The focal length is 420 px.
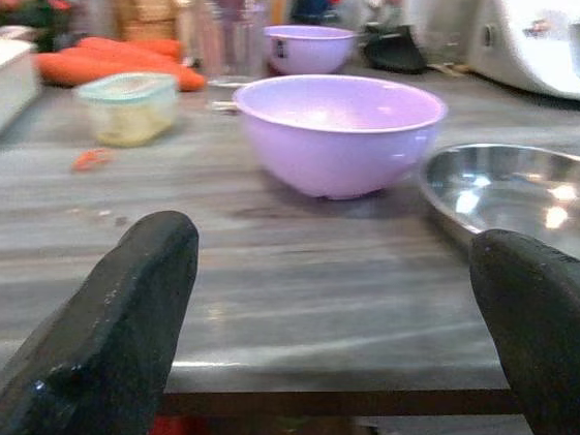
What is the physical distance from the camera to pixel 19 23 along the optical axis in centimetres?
56.5

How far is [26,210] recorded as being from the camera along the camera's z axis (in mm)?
276

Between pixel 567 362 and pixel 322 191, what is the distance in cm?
20.0

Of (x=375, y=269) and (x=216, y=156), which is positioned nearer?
(x=375, y=269)

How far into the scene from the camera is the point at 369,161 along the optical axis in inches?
9.37

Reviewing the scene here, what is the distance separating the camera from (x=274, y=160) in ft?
0.850

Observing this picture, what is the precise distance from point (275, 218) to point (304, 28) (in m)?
0.485

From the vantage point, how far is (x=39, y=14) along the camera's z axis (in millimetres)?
567

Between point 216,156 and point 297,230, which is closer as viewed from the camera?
point 297,230

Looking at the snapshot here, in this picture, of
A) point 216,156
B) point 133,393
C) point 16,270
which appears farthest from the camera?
point 216,156

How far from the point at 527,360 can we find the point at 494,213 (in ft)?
0.708

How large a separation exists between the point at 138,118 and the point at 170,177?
0.071 metres

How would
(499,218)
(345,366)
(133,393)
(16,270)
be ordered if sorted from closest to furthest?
(133,393), (345,366), (16,270), (499,218)

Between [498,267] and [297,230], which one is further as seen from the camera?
[297,230]

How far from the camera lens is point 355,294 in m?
0.211

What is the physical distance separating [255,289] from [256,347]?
3.7cm

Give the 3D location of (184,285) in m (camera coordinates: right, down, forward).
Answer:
(-0.023, 0.015, 0.093)

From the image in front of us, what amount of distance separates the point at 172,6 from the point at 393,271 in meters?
0.594

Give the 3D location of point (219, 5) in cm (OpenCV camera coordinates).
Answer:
(-6.7, -20.1, 39.6)

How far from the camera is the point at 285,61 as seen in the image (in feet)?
1.906

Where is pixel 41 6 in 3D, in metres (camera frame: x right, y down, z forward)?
(-0.332, -0.283, 0.568)

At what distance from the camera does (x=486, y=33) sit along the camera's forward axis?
0.598m

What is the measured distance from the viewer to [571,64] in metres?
0.496
